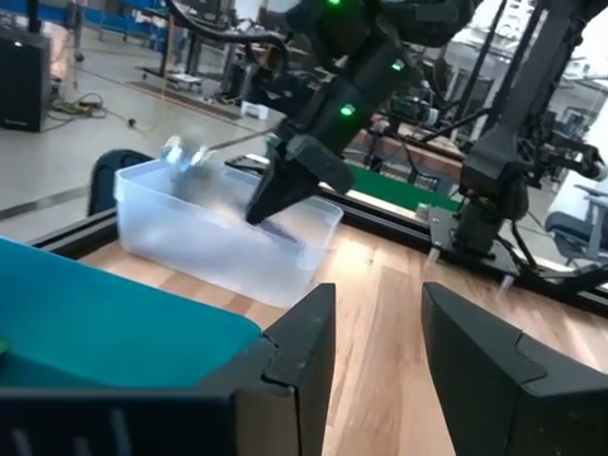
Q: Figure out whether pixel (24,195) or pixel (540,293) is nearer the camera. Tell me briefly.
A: The nearer one is pixel (540,293).
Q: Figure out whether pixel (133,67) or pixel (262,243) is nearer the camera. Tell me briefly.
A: The nearer one is pixel (262,243).
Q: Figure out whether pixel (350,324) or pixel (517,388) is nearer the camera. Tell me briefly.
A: The nearer one is pixel (517,388).
